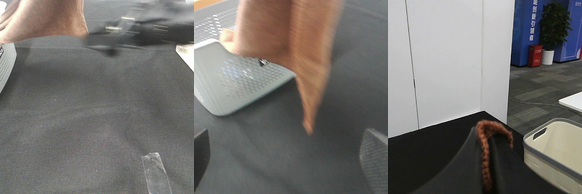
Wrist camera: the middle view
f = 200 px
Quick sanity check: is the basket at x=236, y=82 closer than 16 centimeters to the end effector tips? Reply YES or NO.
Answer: NO
